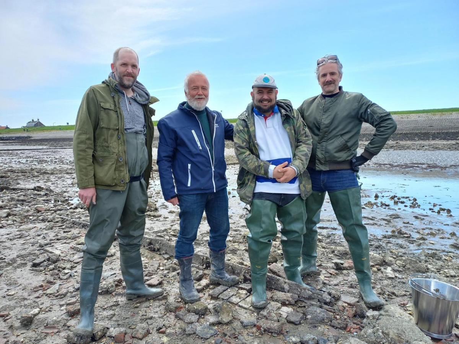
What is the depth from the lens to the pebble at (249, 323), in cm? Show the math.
Opposite edges: (240, 322), (256, 321)
True size across the view ≈ 16.4 cm
Apparent size = √((256 − 240)² + (322 − 321)²) = 16 px
Focal length ≈ 330 px
Depth = focal length × true size ÷ apparent size = 330 × 16.4 ÷ 16 = 338.2 cm
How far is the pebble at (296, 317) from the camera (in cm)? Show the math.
Opposite edges: (287, 314), (302, 320)
True size across the view ≈ 16.0 cm
Apparent size = √((302 − 287)² + (320 − 314)²) = 16 px
Depth = focal length × true size ÷ apparent size = 330 × 16.0 ÷ 16 = 330.0 cm
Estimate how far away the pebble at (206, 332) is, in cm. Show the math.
Opposite edges: (195, 331), (217, 331)
True size across the view ≈ 21.4 cm
Apparent size = 217 − 195 = 22 px
Depth = focal length × true size ÷ apparent size = 330 × 21.4 ÷ 22 = 321.0 cm
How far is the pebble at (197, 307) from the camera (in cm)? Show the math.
Opposite edges: (187, 305), (208, 311)
True size across the view ≈ 22.6 cm
Apparent size = √((208 − 187)² + (311 − 305)²) = 22 px
Depth = focal length × true size ÷ apparent size = 330 × 22.6 ÷ 22 = 339.0 cm
